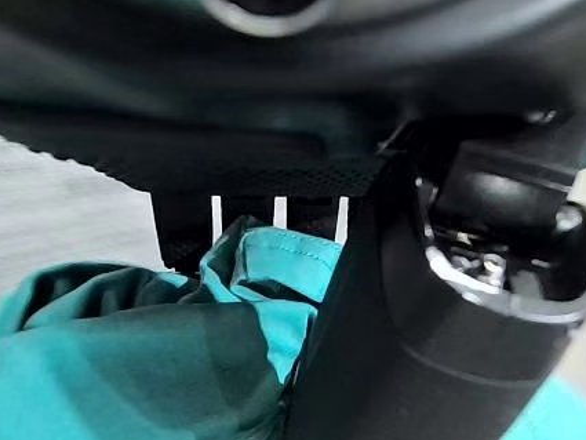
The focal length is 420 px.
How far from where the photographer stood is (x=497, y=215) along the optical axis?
0.062 metres

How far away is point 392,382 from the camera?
0.064 m

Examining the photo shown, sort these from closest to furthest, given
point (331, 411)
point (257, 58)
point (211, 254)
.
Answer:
1. point (257, 58)
2. point (331, 411)
3. point (211, 254)

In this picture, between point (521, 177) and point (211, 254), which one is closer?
point (521, 177)

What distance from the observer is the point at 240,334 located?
0.092 meters

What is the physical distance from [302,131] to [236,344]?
50 mm

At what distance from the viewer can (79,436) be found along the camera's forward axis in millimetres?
87

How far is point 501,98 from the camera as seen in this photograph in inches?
2.27

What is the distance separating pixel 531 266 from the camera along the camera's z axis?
61 mm

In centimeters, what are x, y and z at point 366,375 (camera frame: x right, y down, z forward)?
(1.2, 2.6, 6.7)

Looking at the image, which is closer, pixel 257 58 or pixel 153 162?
pixel 257 58

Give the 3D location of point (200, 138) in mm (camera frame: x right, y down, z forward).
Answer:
(-14, -12, 65)

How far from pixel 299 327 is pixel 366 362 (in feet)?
0.105

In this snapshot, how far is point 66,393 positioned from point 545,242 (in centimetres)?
9.8

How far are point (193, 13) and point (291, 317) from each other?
68mm

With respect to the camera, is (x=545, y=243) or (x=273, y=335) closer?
(x=545, y=243)

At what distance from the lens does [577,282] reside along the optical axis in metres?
0.057

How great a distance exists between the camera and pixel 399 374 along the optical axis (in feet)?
0.206

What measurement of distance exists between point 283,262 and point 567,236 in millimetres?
67

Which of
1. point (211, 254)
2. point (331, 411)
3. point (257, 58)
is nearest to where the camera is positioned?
point (257, 58)

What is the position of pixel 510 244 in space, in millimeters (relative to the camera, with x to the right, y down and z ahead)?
(32, 4, 63)

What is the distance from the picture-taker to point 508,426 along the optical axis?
0.067 meters
